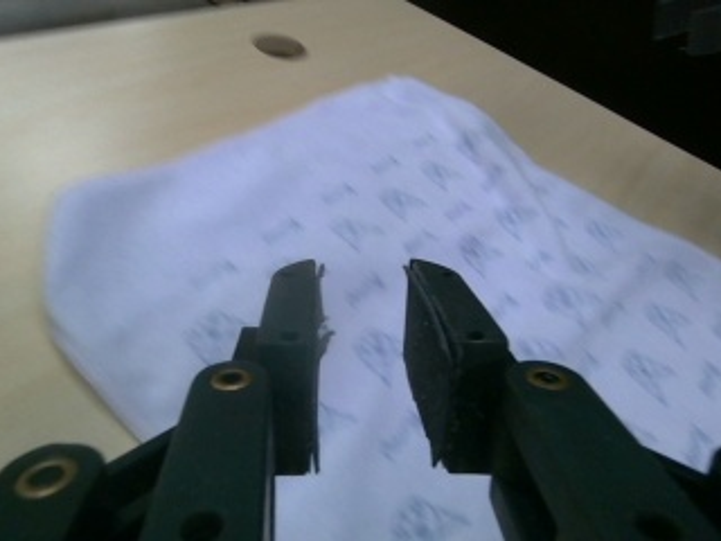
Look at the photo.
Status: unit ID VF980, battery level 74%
Tell me how far it is between the spot at [75, 346] and the spot at [499, 217]. Answer in centimetres. Answer: 27.2 cm
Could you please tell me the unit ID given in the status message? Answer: The unit ID is VF980.
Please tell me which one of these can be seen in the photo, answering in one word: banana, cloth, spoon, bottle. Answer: Cloth
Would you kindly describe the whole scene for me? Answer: A white cloth with a repeating bluish-grey print lies on a pale wooden table that has a round hole near the far side. The two dark jaws of a gripper reach in from the bottom of the view, with open space between them. The area beyond the table at the upper right is very dark.
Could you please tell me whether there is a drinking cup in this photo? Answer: No, there isn't.
Which one is deeper in the image, the spot at [41, 39] or the spot at [75, 346]? Answer: The spot at [41, 39]
